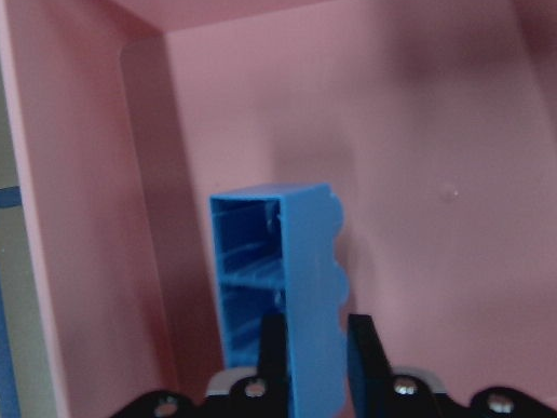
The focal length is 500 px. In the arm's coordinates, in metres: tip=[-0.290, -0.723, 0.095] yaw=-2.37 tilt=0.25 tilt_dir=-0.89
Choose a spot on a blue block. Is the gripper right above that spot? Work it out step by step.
Blue block: pixel (286, 300)
Spot straight below the gripper: (316, 326)
Gap right in the image ≈ -0.011 m
Gap up in the image ≈ 0.010 m
Image right, in the arm's axes = (cos(yaw), sin(yaw)) = (cos(-2.37), sin(-2.37)) = (-0.717, -0.697)
Image up, in the arm's axes = (-sin(yaw), cos(yaw)) = (0.697, -0.717)
Move = gap right × image right + gap up × image up = -0.011 × (-0.717, -0.697) + 0.010 × (0.697, -0.717) = (0.015, 0.000) m
Target = tip + move = (-0.290, -0.723) + (0.015, 0.000) = (-0.275, -0.723) m
Distance to move = √(0.015² + 0.000²) = 0.015 m
Lined up (within 0.02 m)? 0.015 < 0.02, so yes
